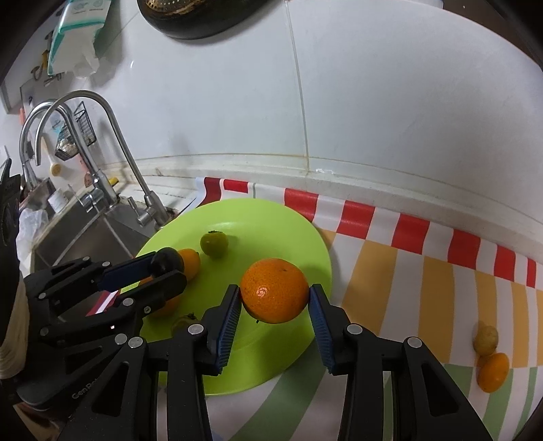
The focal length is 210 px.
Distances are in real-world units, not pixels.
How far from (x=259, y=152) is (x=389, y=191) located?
16.2 centimetres

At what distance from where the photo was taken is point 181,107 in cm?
24.3

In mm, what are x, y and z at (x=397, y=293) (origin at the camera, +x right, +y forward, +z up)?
(109, 156, -53)

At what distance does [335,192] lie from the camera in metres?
0.222

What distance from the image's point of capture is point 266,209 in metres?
0.235

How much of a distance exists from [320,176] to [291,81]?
0.361 ft

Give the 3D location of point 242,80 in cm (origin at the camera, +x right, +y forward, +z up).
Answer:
(-3.6, 18.6, 17.0)

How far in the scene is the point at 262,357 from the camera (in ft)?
0.416

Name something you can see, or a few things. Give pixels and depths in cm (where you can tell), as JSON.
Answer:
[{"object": "small green fruit", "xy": [214, 244], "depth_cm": 20.2}, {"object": "small orange", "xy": [493, 371]}, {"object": "large orange", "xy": [276, 294], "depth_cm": 10.4}, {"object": "green plate", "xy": [272, 216], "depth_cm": 22.7}, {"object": "dark plum", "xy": [167, 261], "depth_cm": 13.7}, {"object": "small yellow fruit", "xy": [486, 339]}]

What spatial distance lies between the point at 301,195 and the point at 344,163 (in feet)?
0.202

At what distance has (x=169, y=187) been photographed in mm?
364

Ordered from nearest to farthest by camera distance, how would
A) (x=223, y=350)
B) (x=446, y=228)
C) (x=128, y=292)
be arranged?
(x=223, y=350)
(x=128, y=292)
(x=446, y=228)

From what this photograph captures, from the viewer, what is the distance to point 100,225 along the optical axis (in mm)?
378

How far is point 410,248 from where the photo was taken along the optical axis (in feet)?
0.611

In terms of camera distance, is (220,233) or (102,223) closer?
(220,233)

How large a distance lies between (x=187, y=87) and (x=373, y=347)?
323mm

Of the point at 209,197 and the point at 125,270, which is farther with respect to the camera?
the point at 209,197

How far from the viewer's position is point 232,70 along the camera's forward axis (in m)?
0.179
